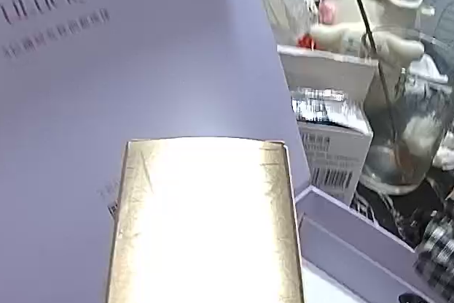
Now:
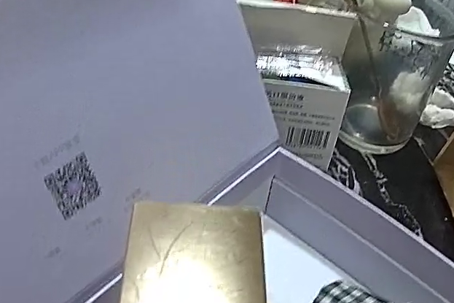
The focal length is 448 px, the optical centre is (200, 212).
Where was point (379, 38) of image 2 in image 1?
[394, 84]
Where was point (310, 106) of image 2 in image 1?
[336, 149]
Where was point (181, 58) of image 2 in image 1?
[231, 99]
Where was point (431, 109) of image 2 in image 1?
[442, 152]
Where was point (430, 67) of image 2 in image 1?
[442, 111]
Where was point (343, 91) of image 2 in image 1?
[366, 134]
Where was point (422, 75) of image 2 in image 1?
[434, 119]
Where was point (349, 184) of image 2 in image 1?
[369, 222]
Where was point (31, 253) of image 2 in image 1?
[92, 277]
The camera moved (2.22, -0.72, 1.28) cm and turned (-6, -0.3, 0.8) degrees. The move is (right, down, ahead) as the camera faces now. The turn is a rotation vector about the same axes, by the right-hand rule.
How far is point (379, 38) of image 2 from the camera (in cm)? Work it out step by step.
In image 1: (394, 84)
Lens distortion: too large to triangulate
Estimated depth ~ 24.3 cm
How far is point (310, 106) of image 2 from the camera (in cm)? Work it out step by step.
In image 1: (336, 149)
Lens distortion: too large to triangulate
Estimated depth ~ 26.4 cm
